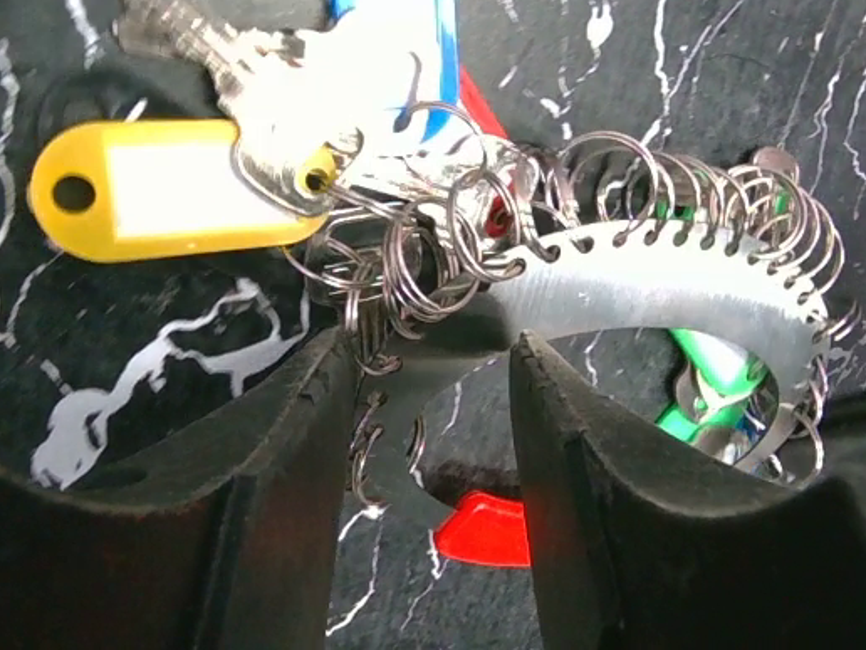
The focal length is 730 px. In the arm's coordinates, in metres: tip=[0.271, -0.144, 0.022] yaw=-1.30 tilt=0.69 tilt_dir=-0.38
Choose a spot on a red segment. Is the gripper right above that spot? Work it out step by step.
Red segment: at (480, 536)
Spot straight below the gripper: (428, 340)
Error right in the picture ≈ 0.015 m
Error up in the picture ≈ -0.057 m
Picture right, in the arm's axes = (cos(yaw), sin(yaw)) = (cos(-1.30), sin(-1.30)) = (0.267, -0.964)
Picture up, in the arm's axes = (-sin(yaw), cos(yaw)) = (0.964, 0.267)
Move = error right * picture right + error up * picture up = 0.015 * (0.267, -0.964) + (-0.057) * (0.964, 0.267) = (-0.051, -0.030) m
Target = tip + move = (0.271, -0.144) + (-0.051, -0.030) = (0.220, -0.174) m
Distance to move = sqrt((-0.051)^2 + (-0.030)^2) = 0.059 m
Lined up (within 0.02 m)? 0.059 >= 0.02, so no
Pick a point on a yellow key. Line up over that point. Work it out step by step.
Yellow key: at (140, 192)
Spot straight below the gripper: (428, 340)
Error right in the picture ≈ -0.052 m
Error up in the picture ≈ 0.038 m
Picture right, in the arm's axes = (cos(yaw), sin(yaw)) = (cos(-1.30), sin(-1.30)) = (0.267, -0.964)
Picture up, in the arm's axes = (-sin(yaw), cos(yaw)) = (0.964, 0.267)
Move = error right * picture right + error up * picture up = -0.052 * (0.267, -0.964) + 0.038 * (0.964, 0.267) = (0.023, 0.060) m
Target = tip + move = (0.271, -0.144) + (0.023, 0.060) = (0.294, -0.084) m
Distance to move = sqrt(0.023^2 + 0.060^2) = 0.064 m
Lined up before the move (within 0.02 m)? 0.064 >= 0.02, so no
